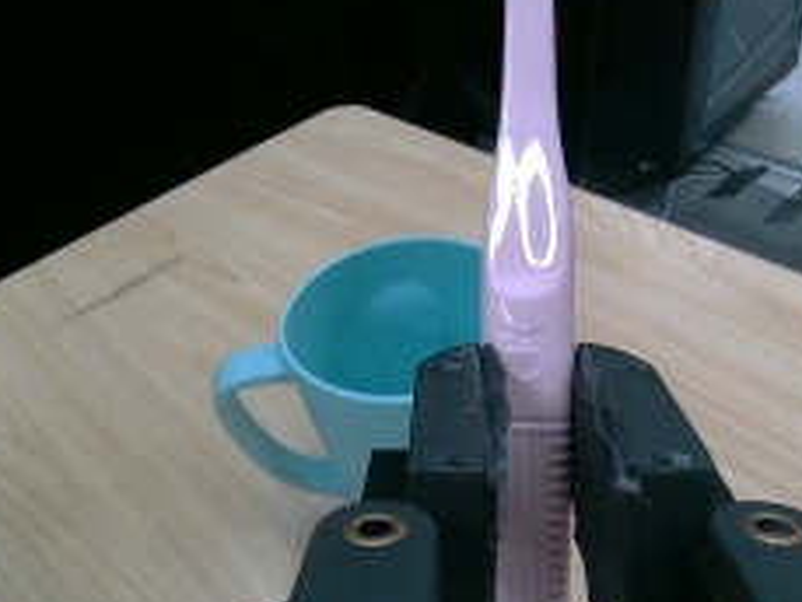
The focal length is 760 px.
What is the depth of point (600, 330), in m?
0.39
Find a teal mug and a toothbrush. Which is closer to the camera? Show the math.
Teal mug: at (383, 309), depth ~ 30.5 cm
Toothbrush: at (527, 222), depth ~ 9.4 cm
Compare the depths: 9.4 < 30.5
Closer to the camera: toothbrush
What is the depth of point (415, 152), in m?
0.54
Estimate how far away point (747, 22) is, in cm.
154.9
